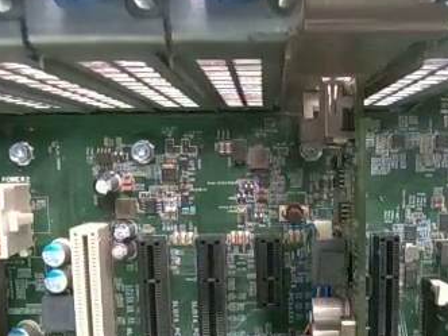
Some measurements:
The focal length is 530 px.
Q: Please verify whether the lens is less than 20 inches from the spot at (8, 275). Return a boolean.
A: true
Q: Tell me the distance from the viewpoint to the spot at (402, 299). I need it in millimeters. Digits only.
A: 184
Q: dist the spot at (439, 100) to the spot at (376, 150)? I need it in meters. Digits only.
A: 0.028
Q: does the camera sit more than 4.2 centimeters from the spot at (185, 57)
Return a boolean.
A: true
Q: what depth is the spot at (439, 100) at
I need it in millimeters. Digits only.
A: 182
